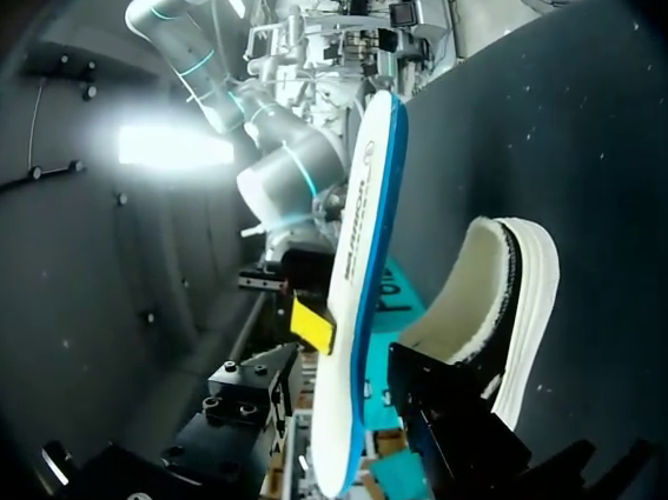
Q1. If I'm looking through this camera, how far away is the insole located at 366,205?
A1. 10.3 centimetres

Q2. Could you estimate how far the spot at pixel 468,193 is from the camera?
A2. 25.1 centimetres

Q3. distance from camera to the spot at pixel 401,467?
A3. 107.0 centimetres

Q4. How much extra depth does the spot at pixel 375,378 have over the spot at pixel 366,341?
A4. 28.6 centimetres

